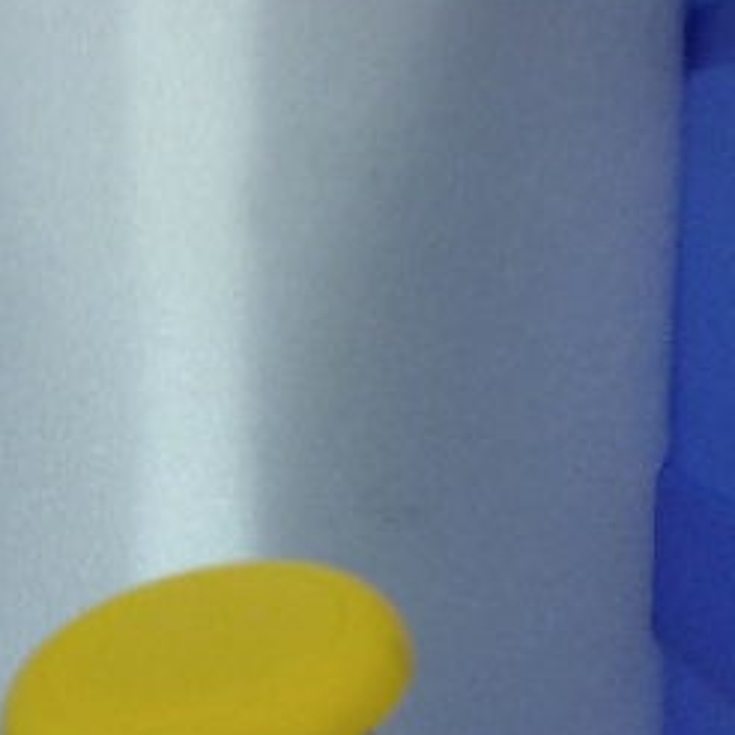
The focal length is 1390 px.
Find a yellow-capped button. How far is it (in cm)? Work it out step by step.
Location: (207, 679)
Endpoints: (7, 699), (401, 699)
Apparent size = 401 − 7 = 394 px
Physical size ≈ 3.9 cm
Distance from the camera = focal length × physical size / apparent size = 1390 × 3.9 / 394 = 13.8 cm
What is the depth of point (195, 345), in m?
0.257
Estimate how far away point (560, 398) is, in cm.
25.7
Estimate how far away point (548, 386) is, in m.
0.257
